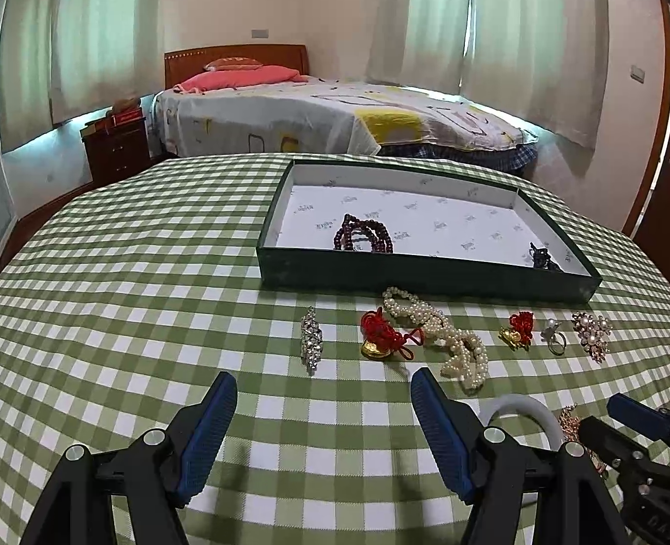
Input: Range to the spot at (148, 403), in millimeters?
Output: 140 millimeters
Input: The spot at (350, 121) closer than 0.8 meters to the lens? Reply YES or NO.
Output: YES
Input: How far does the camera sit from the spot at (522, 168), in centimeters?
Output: 148.6 centimeters
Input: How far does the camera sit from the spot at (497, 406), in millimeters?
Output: 149 millimeters
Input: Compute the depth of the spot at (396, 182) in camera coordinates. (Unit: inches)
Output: 15.2 inches
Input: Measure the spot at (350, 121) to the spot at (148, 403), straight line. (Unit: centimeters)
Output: 62.6 centimeters
